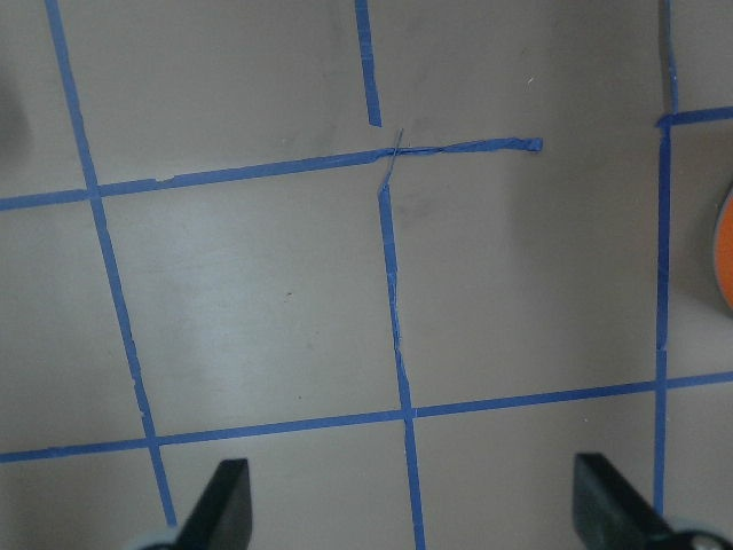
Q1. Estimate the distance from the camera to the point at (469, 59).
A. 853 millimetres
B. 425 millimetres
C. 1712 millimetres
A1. B. 425 millimetres

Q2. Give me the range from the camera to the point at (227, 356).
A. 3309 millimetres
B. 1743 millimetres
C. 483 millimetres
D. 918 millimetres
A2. C. 483 millimetres

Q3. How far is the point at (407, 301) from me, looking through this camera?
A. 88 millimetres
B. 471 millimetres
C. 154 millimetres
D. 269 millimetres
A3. B. 471 millimetres

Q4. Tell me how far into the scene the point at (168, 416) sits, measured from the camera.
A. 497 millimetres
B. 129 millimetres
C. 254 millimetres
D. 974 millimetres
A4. A. 497 millimetres

